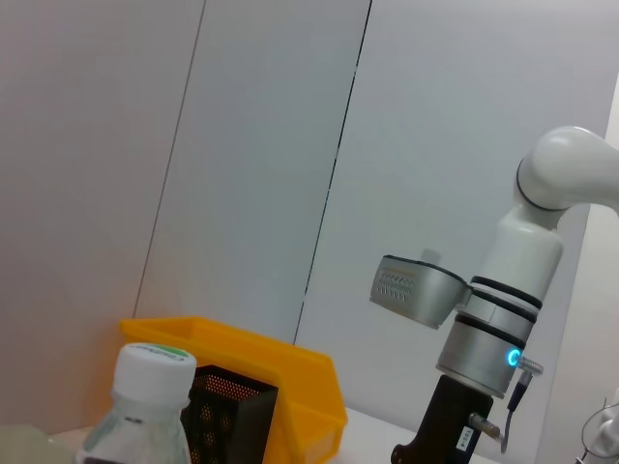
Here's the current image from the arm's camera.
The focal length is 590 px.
Prompt: The bottle cap less wide than 3 inches? Answer yes or no.
Response: yes

Prompt: What's the distance to the bottle cap from the camera position?
Response: approx. 9.2 inches

Prompt: For this image, determine the depth of the yellow bin.
Response: approx. 25.6 inches

